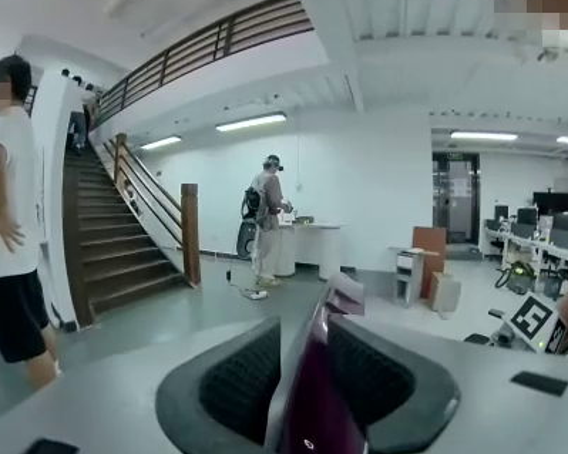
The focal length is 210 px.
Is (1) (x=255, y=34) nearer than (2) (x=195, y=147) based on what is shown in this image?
Yes

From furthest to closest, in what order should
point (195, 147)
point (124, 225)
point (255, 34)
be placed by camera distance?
point (195, 147) > point (124, 225) > point (255, 34)

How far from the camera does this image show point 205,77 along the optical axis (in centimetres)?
229.8

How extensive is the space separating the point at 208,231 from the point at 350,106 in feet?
11.002

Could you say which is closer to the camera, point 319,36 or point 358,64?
point 319,36

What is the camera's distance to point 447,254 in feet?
13.295

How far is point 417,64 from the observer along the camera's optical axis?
1.728 meters

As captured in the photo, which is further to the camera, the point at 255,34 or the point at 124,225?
the point at 124,225

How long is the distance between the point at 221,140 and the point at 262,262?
251.5cm

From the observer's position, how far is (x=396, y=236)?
276.5 cm

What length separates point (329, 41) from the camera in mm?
1365

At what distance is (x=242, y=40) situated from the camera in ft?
7.146

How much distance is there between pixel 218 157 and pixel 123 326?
316.0cm

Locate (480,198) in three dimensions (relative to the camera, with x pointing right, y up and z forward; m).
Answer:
(4.398, 0.592, 3.690)

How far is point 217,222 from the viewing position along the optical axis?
3.982 metres

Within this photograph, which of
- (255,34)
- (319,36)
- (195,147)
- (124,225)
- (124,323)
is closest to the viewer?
(319,36)

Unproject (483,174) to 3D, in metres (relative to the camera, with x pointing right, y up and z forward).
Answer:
(4.456, 1.139, 3.588)

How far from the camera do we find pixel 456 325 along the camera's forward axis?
1745 millimetres

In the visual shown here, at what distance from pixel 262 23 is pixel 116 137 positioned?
10.656ft

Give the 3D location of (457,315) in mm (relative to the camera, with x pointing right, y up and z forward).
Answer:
(1948, -1040, 1917)

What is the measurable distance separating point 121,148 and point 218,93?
92.53 inches

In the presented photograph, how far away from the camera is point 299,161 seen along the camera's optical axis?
10.579 feet

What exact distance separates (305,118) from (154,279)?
3.118 m
